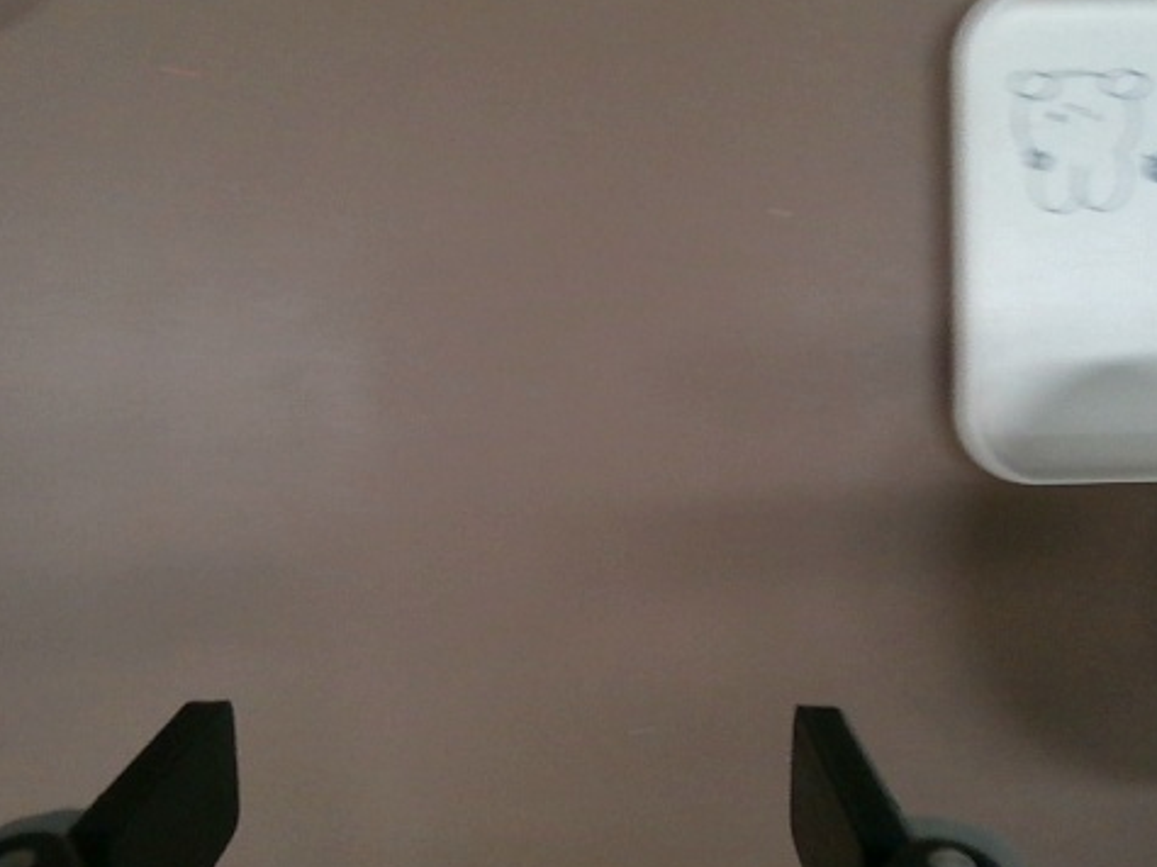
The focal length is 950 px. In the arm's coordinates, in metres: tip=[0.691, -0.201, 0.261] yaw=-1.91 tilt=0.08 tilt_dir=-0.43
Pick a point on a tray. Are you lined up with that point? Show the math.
Tray: pixel (1150, 298)
Where the gripper would land: (547, 537)
Offset right in the image ≈ 0.273 m
Offset up in the image ≈ 0.104 m
Image right, in the arm's axes = (cos(yaw), sin(yaw)) = (cos(-1.91), sin(-1.91)) = (-0.333, -0.943)
Image up, in the arm's axes = (-sin(yaw), cos(yaw)) = (0.943, -0.333)
Move = offset right × image right + offset up × image up = 0.273 × (-0.333, -0.943) + 0.104 × (0.943, -0.333) = (0.007, -0.292) m
Target = tip + move = (0.691, -0.201) + (0.007, -0.292) = (0.698, -0.493) m
Distance to move = √(0.007² + (-0.292)²) = 0.292 m
Lined up (within 0.02 m)? 0.292 ≥ 0.02, so no
